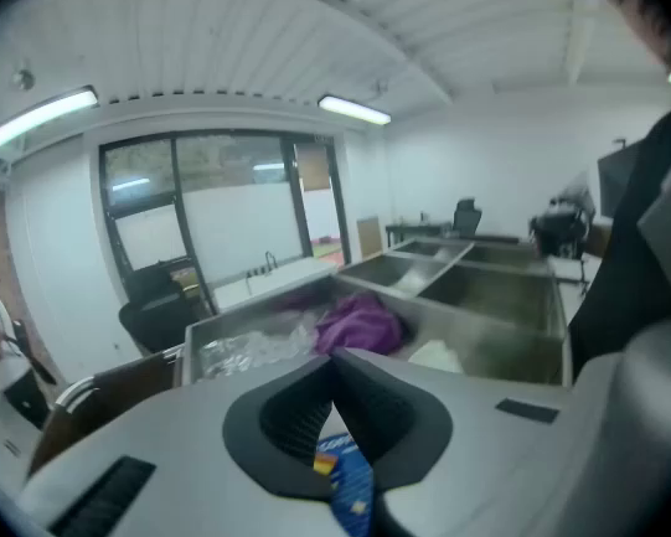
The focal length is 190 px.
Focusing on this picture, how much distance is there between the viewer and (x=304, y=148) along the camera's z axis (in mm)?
2447

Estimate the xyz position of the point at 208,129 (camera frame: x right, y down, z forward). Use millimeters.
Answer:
(-1479, -1629, 1613)

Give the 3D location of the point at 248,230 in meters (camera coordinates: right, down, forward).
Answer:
(-1.084, -0.479, 2.175)

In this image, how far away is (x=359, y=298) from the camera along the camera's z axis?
36.1 cm

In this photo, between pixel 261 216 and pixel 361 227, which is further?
pixel 361 227

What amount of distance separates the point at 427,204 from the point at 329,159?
1.77 meters

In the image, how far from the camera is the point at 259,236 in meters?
2.28

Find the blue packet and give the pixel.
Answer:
(351,491)

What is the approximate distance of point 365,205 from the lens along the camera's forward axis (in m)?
3.08

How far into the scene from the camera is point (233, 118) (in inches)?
63.82

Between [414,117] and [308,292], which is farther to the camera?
[414,117]

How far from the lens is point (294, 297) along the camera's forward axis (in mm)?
414

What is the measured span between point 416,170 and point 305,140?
5.971 ft

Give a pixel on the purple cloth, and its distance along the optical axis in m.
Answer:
(360, 321), 0.298 m

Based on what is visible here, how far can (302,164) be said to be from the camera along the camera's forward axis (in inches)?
97.87

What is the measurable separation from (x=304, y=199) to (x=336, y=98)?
1426mm

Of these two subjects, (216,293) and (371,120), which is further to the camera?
(371,120)

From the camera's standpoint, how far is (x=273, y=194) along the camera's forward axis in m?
2.31

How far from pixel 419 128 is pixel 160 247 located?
3.83m
